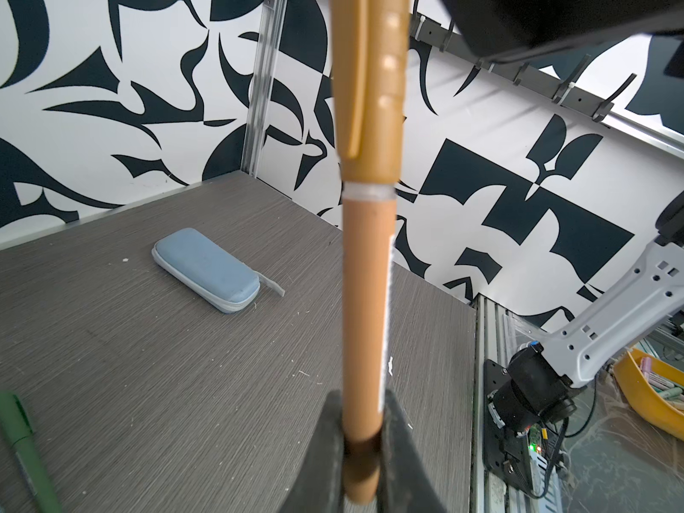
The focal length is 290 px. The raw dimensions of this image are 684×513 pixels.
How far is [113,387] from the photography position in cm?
34.7

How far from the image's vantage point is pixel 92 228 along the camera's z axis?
49.9cm

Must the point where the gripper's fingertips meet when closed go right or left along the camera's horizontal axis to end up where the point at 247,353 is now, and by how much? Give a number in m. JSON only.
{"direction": "left", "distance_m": 0.138}

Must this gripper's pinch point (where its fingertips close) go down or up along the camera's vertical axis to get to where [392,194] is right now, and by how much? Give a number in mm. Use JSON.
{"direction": "up", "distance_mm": 58}

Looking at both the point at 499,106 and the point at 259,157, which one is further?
the point at 259,157

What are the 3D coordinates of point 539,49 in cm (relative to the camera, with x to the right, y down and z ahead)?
(6.4, -6.2, 8.6)

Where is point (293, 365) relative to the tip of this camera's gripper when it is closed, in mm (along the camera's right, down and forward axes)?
(-74, 103, 338)

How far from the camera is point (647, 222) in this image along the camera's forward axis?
0.533 metres

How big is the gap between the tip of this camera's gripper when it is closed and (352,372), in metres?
0.040

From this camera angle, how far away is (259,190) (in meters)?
0.762

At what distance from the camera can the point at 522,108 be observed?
540mm

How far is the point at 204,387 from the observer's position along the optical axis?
1.232 feet

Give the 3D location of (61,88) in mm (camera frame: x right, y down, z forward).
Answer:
(-399, -225, 425)

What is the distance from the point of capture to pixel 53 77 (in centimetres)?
41.2

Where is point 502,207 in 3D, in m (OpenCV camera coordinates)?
(0.367, -0.104, 0.630)

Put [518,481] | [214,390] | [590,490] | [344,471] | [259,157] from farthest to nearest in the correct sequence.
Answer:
[259,157]
[590,490]
[518,481]
[214,390]
[344,471]

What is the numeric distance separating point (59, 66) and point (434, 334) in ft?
2.362

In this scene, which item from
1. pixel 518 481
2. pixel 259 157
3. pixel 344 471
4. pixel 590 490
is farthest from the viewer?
pixel 259 157

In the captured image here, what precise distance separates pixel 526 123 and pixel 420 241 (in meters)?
0.332

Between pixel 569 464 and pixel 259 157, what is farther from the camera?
pixel 259 157

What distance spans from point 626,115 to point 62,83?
2.950 feet

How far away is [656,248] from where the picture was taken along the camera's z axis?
0.303 meters

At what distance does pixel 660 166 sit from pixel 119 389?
2.983 feet

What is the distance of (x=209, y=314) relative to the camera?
1.481 feet

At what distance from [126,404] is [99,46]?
0.472 metres

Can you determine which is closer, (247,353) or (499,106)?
(247,353)

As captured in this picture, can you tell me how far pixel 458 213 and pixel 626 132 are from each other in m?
0.319
